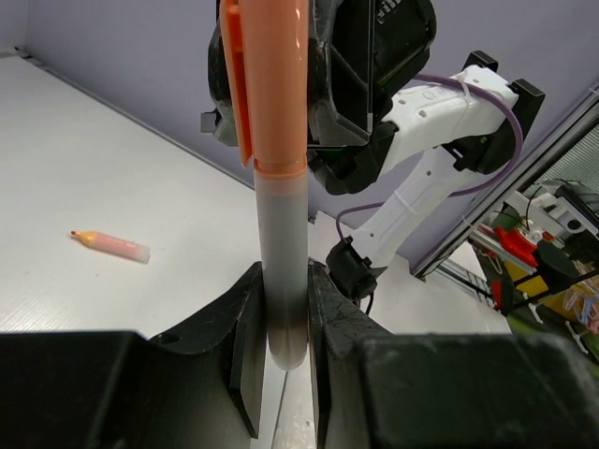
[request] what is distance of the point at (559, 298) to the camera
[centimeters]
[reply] I'd say 394.0 centimeters.
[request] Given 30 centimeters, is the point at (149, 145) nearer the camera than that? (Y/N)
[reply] N
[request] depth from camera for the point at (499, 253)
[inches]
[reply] Somewhere near 57.6 inches.
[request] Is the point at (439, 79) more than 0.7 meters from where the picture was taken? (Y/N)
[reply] N
